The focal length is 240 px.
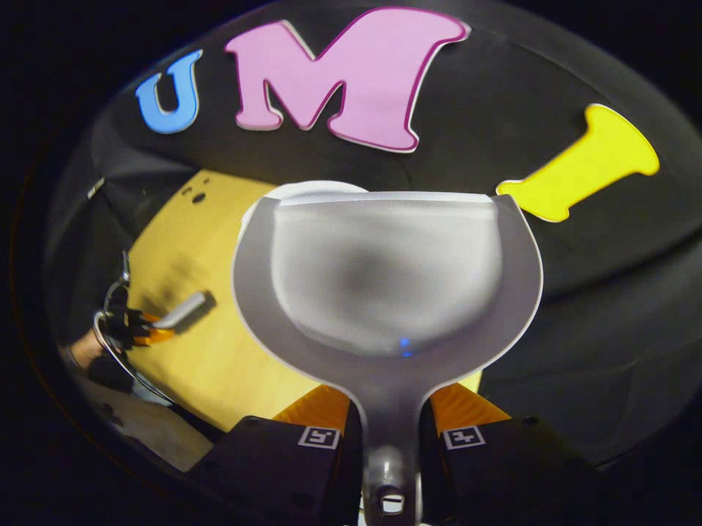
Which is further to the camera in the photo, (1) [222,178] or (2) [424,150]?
(1) [222,178]

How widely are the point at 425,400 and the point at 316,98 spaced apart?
43.7 cm

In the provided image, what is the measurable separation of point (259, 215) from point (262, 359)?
41.6 centimetres

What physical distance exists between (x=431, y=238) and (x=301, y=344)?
0.131m

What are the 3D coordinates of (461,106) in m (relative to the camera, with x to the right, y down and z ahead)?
(0.135, -0.244, 0.222)

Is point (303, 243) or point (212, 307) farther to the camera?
point (212, 307)

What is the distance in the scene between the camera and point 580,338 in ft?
1.291

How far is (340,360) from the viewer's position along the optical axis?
14.3 cm

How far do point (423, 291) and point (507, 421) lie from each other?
120 millimetres

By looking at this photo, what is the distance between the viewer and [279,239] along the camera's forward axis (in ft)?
0.634

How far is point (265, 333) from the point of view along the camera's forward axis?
133 mm

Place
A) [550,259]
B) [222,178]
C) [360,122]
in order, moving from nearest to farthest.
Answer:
[360,122] < [550,259] < [222,178]

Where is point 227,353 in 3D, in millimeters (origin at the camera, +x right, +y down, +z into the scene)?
(-298, 230, 454)

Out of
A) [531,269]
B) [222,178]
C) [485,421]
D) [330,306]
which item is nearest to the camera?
[485,421]

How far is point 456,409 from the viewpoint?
8.0cm

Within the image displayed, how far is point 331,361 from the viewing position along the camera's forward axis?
0.459 ft

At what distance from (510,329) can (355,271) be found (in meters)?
0.120

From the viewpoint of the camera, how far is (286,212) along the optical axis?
196mm

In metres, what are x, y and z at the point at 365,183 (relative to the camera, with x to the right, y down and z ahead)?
(0.028, -0.192, 0.474)

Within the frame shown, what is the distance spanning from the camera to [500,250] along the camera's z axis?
0.158 m

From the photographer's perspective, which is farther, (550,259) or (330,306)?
(550,259)

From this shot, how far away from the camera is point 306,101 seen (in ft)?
0.976

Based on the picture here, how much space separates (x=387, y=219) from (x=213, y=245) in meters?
0.603
